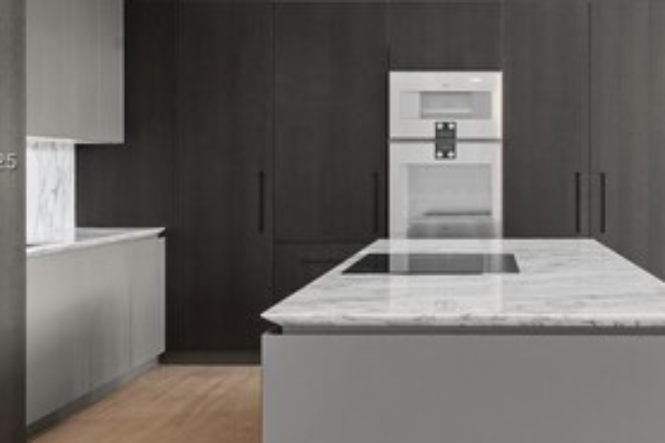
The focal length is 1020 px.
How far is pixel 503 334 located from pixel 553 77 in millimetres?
3559

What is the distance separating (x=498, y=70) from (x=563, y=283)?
3.16 meters

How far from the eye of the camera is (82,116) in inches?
208

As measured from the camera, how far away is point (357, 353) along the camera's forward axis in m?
2.31

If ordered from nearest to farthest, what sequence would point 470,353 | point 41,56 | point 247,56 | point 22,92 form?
point 470,353 → point 22,92 → point 41,56 → point 247,56

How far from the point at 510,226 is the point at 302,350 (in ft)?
11.6

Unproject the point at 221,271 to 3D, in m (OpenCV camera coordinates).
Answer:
(-0.61, 0.28, 5.90)

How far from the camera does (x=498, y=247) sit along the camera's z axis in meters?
3.76

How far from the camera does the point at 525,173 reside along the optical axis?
564 cm

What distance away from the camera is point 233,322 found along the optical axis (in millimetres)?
5928

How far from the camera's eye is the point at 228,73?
5.84 m

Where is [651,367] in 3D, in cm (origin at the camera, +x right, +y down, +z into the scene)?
(72, 33, 223)

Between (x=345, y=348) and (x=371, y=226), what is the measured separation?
347 centimetres

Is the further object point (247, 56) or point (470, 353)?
point (247, 56)

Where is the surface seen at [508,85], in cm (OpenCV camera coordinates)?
(99, -77, 563)

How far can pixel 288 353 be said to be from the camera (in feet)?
7.62

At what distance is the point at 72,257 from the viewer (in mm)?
4801

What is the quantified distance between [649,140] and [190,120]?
2593mm

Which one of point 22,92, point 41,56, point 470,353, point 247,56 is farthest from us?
point 247,56

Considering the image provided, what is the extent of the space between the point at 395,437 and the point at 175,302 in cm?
377

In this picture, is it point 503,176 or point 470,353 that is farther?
point 503,176

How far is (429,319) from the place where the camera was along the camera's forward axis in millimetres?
2205

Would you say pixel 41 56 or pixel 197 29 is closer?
pixel 41 56
